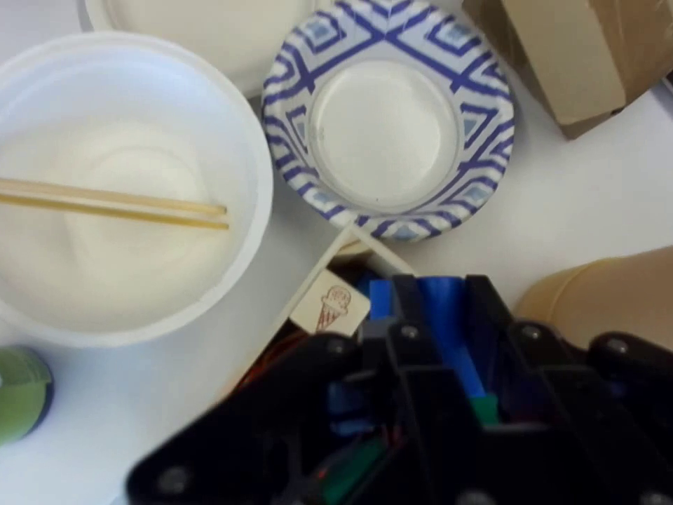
viewer distance to the cream block:
25 cm
pixel of the white bowl:
(103, 294)
the point at (127, 416) distance from viewpoint:
30 cm
the point at (366, 73) camera range:
34 cm
